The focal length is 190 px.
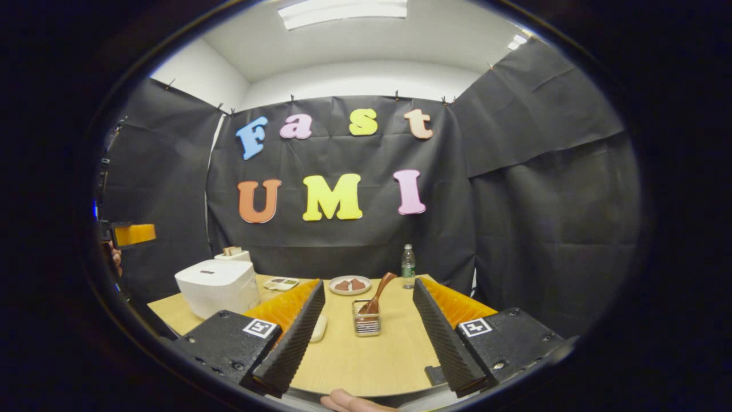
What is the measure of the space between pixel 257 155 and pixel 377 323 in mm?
1244

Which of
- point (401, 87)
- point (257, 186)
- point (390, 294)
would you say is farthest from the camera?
point (401, 87)

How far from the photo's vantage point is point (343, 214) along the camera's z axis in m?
1.046

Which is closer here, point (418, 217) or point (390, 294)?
point (390, 294)

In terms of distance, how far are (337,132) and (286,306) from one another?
1.189 meters

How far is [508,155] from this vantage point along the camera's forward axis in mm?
715

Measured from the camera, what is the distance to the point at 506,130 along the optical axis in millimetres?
682

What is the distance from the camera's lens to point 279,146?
1048mm

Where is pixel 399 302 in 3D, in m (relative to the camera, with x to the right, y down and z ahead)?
(0.125, 0.400, 0.606)

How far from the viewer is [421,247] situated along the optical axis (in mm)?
1059

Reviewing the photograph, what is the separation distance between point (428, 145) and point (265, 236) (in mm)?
1209

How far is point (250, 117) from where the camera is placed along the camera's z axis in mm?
1013

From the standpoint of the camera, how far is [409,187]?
105.0 centimetres

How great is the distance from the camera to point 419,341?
1.169 feet

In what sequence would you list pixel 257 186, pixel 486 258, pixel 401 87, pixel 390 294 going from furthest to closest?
pixel 401 87 > pixel 257 186 > pixel 486 258 > pixel 390 294

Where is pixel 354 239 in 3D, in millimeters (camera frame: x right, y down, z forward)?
(-65, 190, 1022)

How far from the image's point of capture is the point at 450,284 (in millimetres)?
1060

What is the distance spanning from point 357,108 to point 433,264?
129.1 cm

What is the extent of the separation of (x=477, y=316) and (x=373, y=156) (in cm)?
111.8

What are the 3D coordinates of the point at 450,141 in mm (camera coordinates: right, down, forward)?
(579, -531, 1094)

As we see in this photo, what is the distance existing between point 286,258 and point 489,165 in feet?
4.421

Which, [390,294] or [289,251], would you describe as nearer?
[390,294]

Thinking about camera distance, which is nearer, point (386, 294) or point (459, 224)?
point (386, 294)
